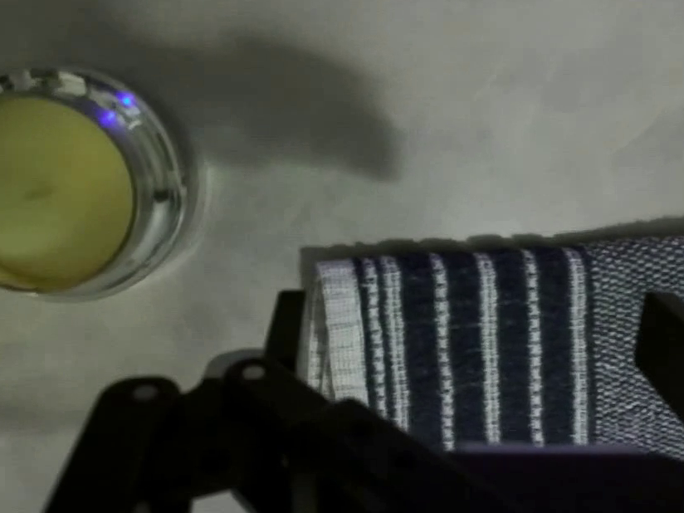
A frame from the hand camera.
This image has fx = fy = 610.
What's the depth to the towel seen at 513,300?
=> 9.6 in.
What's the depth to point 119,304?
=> 9.7 in.
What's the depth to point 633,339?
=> 9.9 in.
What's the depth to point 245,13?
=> 9.0 in.
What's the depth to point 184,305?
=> 9.8 in.
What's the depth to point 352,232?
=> 9.8 in.
